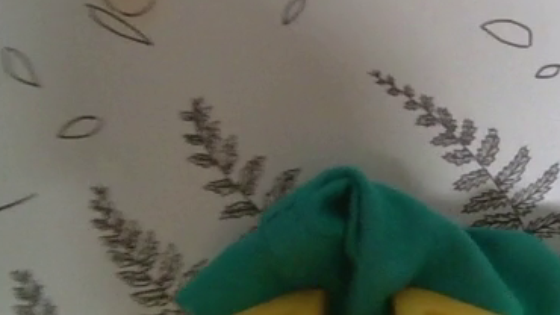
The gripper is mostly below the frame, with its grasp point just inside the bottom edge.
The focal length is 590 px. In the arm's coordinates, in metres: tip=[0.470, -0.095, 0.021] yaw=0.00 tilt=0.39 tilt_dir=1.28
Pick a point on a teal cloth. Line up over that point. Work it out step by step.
Teal cloth: at (350, 237)
Spot straight below the gripper: (358, 313)
Gap right in the image ≈ -0.002 m
Gap up in the image ≈ 0.015 m
Image right, in the arm's axes = (cos(yaw), sin(yaw)) = (cos(0.00), sin(0.00)) = (1.000, 0.000)
Image up, in the arm's axes = (-sin(yaw), cos(yaw)) = (0.000, 1.000)
Move = gap right * image right + gap up * image up = -0.002 * (1.000, 0.000) + 0.015 * (0.000, 1.000) = (-0.002, 0.015) m
New position = tip + move = (0.470, -0.095) + (-0.002, 0.015) = (0.468, -0.080) m
Distance to move = sqrt((-0.002)^2 + 0.015^2) = 0.015 m
Lined up already (within 0.02 m)? 0.015 < 0.02, so yes
